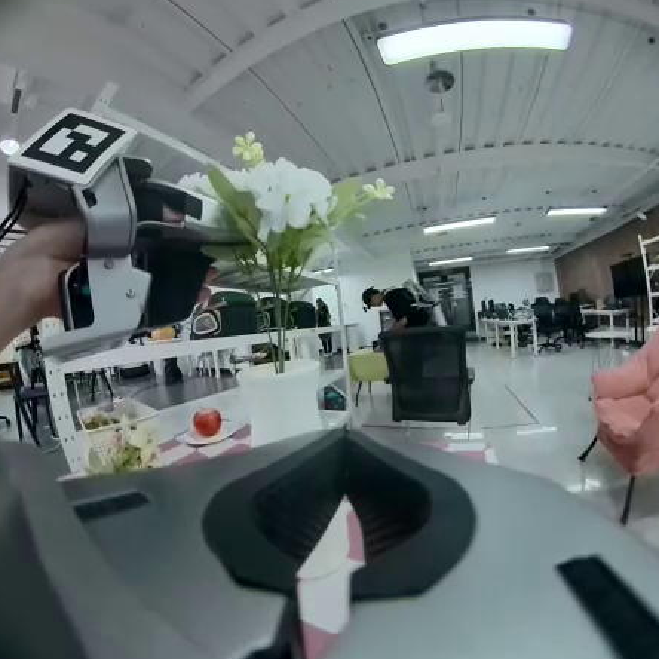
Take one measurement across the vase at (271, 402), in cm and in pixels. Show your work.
Physical span ~ 6.3 cm
Edge pixels: (246, 408), (316, 392)
Span in pixels = sqrt((316 - 246)**2 + (408 - 392)**2) = 72 px
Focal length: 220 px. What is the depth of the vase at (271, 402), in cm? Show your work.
Depth = focal length * physical span / span in pixels = 220 * 6.3 / 72 = 19.2 cm
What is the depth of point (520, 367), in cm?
321.6
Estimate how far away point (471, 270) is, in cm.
505.0
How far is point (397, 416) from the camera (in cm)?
136.0
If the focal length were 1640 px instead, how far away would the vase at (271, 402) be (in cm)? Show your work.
Depth = focal length * physical span / span in pixels = 1640 * 6.3 / 72 = 143.5 cm
